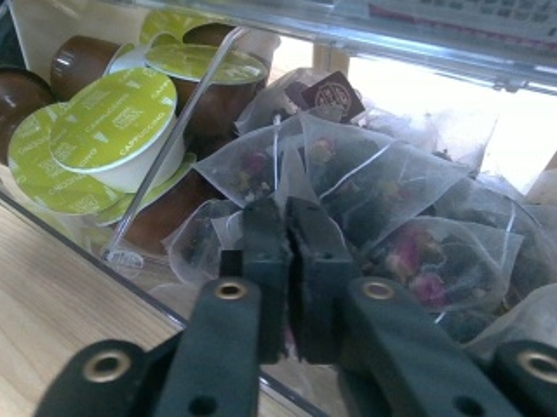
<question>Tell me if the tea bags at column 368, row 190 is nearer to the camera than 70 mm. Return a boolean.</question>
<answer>False</answer>
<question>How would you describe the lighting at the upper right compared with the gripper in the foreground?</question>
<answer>The upper right is very bright and washed out, while the gripper in the foreground is dark.</answer>
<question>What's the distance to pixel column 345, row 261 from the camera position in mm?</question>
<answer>77</answer>
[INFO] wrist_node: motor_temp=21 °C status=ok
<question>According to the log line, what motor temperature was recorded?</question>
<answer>The recorded motor temperature was 21 °C.</answer>
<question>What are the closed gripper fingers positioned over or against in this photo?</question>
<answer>The fingers are over or against the sheer mesh tea bags in the clear tray.</answer>
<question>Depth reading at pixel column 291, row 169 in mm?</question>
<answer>134</answer>
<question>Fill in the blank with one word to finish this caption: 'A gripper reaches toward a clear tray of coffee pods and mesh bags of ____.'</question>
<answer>Tea</answer>
